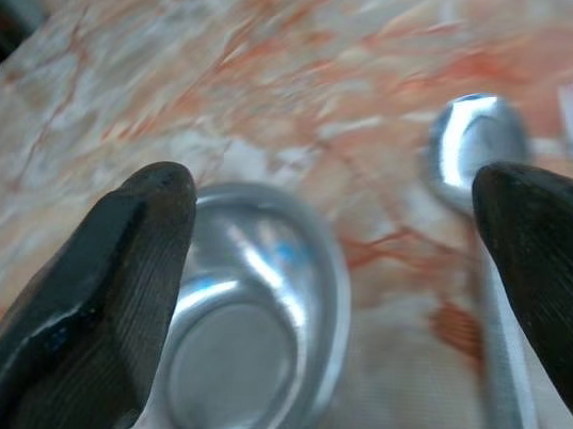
### From the camera's point of view, is point (78, 49) more than 0.3 meters away?
Yep.

### Locate the metal spoon and estimate the distance from the camera (metres). If it isn't there, say "absent".
(473, 145), 0.170 meters

### At what distance from the camera does point (209, 424) appear?
The camera sees point (209, 424) at a depth of 0.162 meters.

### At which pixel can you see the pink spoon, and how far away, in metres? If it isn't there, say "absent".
absent

